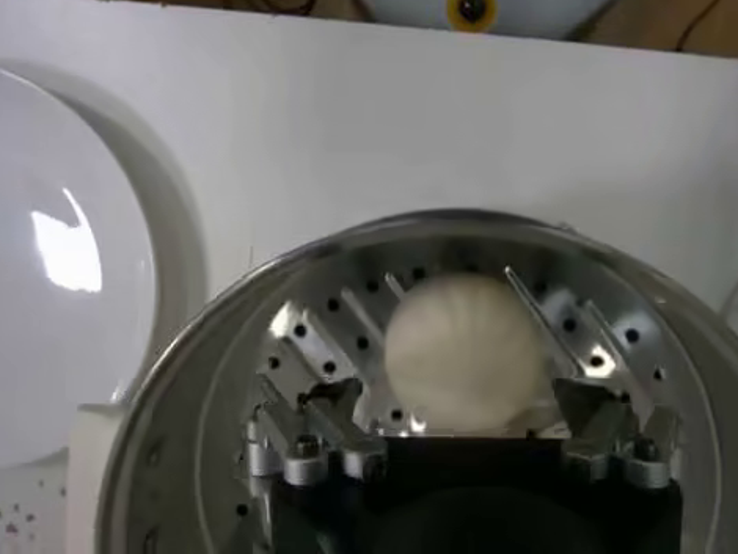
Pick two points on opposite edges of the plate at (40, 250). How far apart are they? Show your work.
Physical size ≈ 29.3 cm
Edge pixels: (41, 90), (41, 455)
Size in the image = 455 - 90 = 365 px
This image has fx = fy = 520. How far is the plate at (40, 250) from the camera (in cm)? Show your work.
Distance from the camera = focal length * physical size / size in the image = 520 * 29.3 / 365 = 41.7 cm
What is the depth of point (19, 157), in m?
0.400
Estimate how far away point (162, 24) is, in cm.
39.4
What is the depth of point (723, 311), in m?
0.408
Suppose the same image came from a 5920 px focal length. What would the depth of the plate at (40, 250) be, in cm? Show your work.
Distance from the camera = focal length * physical size / size in the image = 5920 * 29.3 / 365 = 475.2 cm
